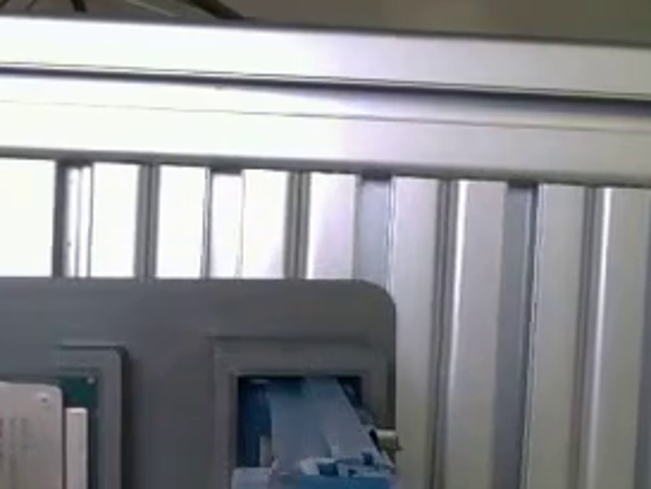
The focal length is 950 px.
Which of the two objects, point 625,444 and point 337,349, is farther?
point 625,444

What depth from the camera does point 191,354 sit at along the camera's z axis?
0.241 metres

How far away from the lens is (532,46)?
0.273 meters

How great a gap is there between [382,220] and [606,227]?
0.063 m

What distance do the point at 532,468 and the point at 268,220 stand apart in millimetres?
100

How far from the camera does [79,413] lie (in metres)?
0.231

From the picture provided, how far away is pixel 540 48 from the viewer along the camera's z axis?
274 mm

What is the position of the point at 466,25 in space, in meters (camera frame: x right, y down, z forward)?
(0.158, -0.248, 1.105)

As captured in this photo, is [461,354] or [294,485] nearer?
[294,485]

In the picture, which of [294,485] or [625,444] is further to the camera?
[625,444]

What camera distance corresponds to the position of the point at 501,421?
26.4 cm

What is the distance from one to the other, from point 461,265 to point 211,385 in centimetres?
7.7

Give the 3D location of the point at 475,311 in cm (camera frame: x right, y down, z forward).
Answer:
(4.1, 1.9, 26.4)

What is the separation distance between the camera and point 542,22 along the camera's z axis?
1.119m

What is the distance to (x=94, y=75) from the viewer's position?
9.99 inches

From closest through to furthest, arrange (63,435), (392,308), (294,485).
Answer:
(294,485) → (63,435) → (392,308)

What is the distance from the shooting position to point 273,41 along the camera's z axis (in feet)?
0.856

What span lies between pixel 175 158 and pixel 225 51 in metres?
0.032

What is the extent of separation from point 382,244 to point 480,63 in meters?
0.057

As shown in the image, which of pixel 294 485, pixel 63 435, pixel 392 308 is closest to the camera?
pixel 294 485

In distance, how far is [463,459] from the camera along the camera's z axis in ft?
0.853

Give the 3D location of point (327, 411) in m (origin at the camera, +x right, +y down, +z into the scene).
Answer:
(0.000, 0.035, 0.196)

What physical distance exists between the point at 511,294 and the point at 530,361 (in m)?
0.019
